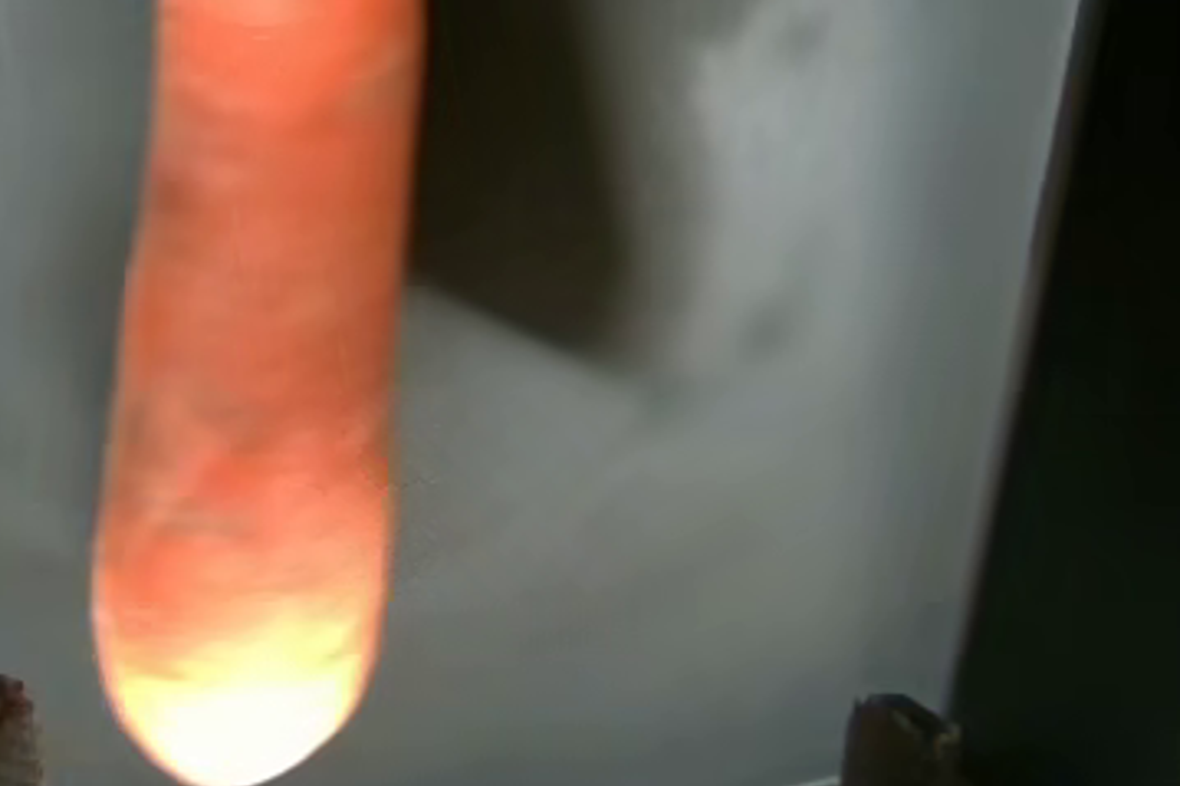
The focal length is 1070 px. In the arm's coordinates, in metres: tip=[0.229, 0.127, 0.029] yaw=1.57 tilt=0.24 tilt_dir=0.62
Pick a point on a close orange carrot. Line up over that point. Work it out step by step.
Close orange carrot: at (238, 554)
Going straight down, the gripper lands at: (391, 449)
Error right in the image ≈ -0.015 m
Error up in the image ≈ 0.016 m, after correcting for the viewing angle (in raw pixels, the point is below the landing spot)
Image right, in the arm's axes = (cos(yaw), sin(yaw)) = (cos(1.57), sin(1.57)) = (0.001, 1.000)
Image up, in the arm's axes = (-sin(yaw), cos(yaw)) = (-1.000, 0.001)
Move = error right * image right + error up * image up = -0.015 * (0.001, 1.000) + 0.016 * (-1.000, 0.001) = (-0.016, -0.015) m
Target = tip + move = (0.229, 0.127) + (-0.016, -0.015) = (0.213, 0.112) m
Length of the move = sqrt((-0.016)^2 + (-0.015)^2) = 0.022 m
Lined up to begin with (within 0.02 m)? 0.022 >= 0.02, so no
